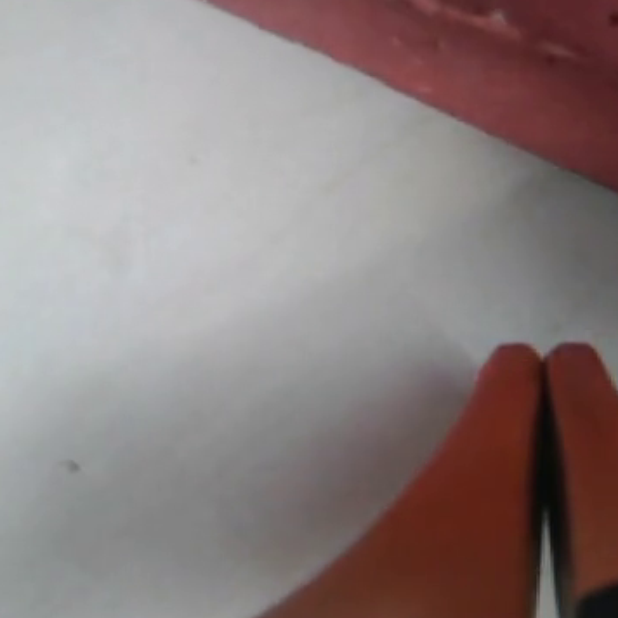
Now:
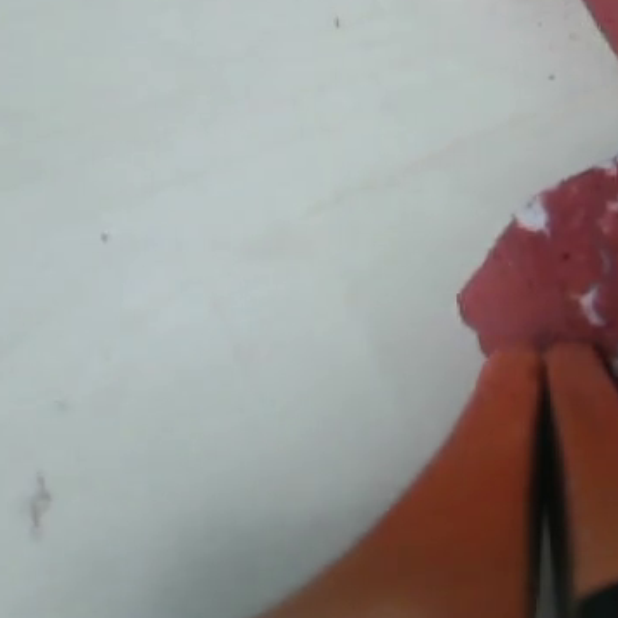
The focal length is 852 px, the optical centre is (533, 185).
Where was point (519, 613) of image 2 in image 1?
on the gripper
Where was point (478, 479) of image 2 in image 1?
on the gripper
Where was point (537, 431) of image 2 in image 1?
on the gripper
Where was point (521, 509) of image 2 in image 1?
on the gripper
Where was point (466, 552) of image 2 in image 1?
on the gripper
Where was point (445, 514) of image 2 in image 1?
on the gripper
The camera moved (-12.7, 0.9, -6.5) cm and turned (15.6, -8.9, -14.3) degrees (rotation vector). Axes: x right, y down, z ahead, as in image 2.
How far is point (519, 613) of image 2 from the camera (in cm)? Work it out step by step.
Match in image 1: it moves with the camera, so can't triangulate
Depth by eye ≈ 6.1 cm
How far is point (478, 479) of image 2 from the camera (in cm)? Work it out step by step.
Match in image 1: it moves with the camera, so can't triangulate
Depth by eye ≈ 8.2 cm
